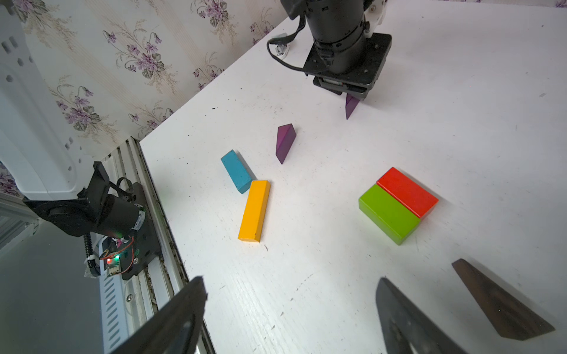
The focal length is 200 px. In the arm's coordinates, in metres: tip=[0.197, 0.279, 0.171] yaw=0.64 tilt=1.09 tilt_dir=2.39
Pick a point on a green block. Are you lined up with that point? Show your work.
Green block: pixel (387, 211)
Spot straight below the gripper: (333, 307)
Error right in the image ≈ 0.075 m
Error up in the image ≈ 0.085 m
Image right, in the arm's axes = (cos(yaw), sin(yaw)) = (cos(0.64), sin(0.64)) = (0.802, 0.597)
Image up, in the arm's axes = (-sin(yaw), cos(yaw)) = (-0.597, 0.802)
Move = error right × image right + error up × image up = 0.075 × (0.802, 0.597) + 0.085 × (-0.597, 0.802) = (0.009, 0.113) m
Target = tip + move = (0.197, 0.279) + (0.009, 0.113) = (0.206, 0.392) m
Distance to move = √(0.009² + 0.113²) = 0.113 m
Lined up (within 0.02 m)? 0.113 ≥ 0.02, so no
